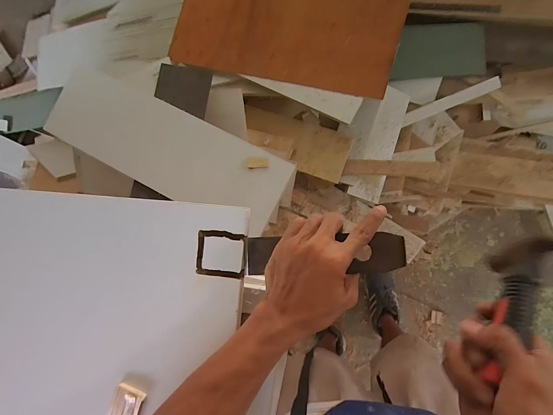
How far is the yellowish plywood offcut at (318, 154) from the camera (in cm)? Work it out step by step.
Opposite edges: (294, 143), (346, 161)
True span ≈ 15.8 cm
Span in the image = √((346 − 294)² + (161 − 143)²) = 55 px
Focal length ≈ 300 px
Depth = focal length × true span ÷ span in the image = 300 × 15.8 ÷ 55 = 86.2 cm
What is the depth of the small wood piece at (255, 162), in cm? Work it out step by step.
Opposite edges: (245, 163), (269, 163)
True span ≈ 5.1 cm
Span in the image = 269 − 245 = 24 px
Depth = focal length × true span ÷ span in the image = 300 × 5.1 ÷ 24 = 63.8 cm
